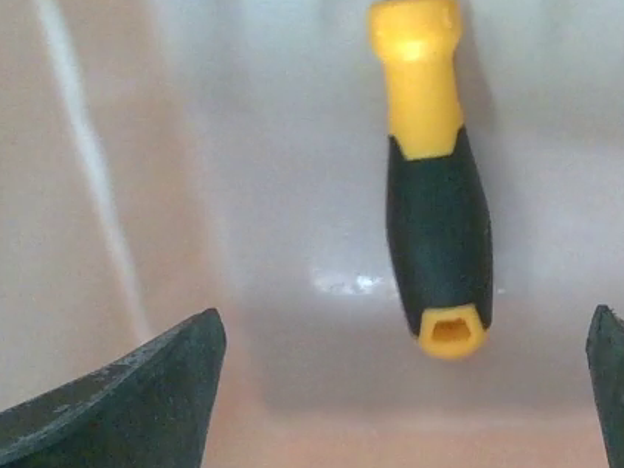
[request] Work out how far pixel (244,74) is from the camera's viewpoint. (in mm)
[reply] 201 millimeters.
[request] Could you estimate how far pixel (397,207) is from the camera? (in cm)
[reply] 18.9 centimeters.
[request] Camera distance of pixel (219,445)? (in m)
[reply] 0.231 meters.
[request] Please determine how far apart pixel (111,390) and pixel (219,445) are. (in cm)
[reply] 13.9 centimeters.
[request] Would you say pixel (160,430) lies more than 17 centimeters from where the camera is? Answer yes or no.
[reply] No.
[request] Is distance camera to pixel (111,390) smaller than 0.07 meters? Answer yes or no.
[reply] No.
